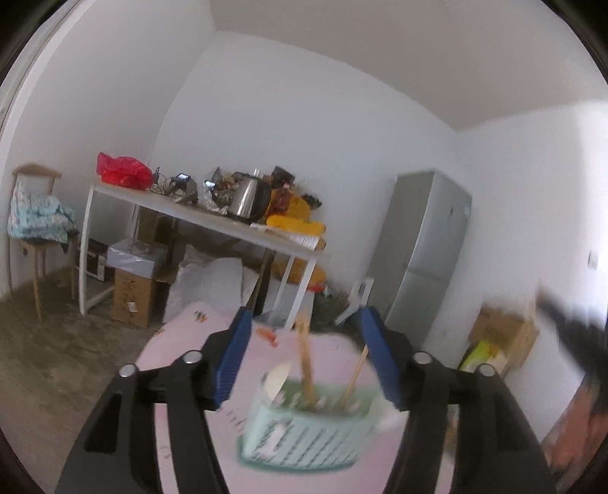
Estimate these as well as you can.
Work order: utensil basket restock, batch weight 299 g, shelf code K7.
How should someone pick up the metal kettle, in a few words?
By its handle, keeping it upright.
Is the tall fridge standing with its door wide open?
No, its doors are shut.
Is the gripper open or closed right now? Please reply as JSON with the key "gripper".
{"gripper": "open"}
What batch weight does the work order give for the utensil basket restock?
The work order gives a batch weight of 299 g.
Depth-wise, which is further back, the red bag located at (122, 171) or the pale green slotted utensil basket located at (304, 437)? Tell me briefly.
The red bag, I'd say.
